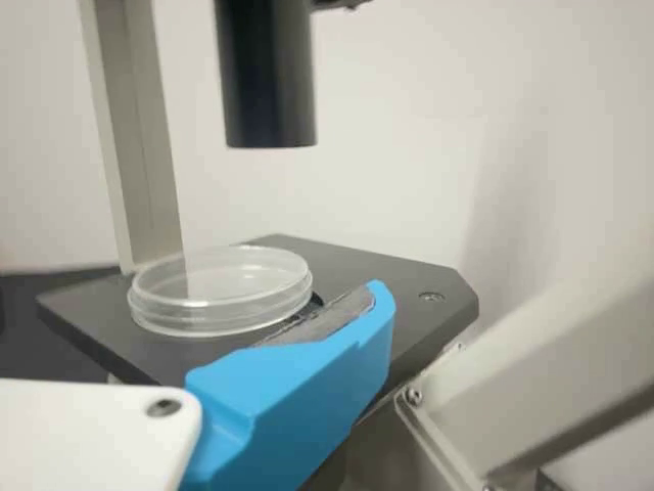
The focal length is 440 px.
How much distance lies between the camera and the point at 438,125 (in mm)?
488

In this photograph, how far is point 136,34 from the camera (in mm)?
298

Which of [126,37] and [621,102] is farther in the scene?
[621,102]

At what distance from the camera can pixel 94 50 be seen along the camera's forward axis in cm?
27.9

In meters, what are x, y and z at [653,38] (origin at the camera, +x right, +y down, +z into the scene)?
(0.268, -0.170, 0.369)

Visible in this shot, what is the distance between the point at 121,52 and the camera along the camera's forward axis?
29.1 cm

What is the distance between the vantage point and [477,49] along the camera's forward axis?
1.468 feet

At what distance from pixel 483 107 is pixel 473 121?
0.016 m

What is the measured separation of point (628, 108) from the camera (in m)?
0.390

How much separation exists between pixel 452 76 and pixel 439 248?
191mm

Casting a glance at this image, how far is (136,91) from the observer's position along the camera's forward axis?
0.302 meters

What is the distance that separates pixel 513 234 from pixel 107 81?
405 mm

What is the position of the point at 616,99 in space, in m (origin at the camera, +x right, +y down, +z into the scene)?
(0.253, -0.127, 0.394)

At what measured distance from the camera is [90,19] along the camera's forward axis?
0.274 meters

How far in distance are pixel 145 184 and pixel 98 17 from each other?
10.5cm
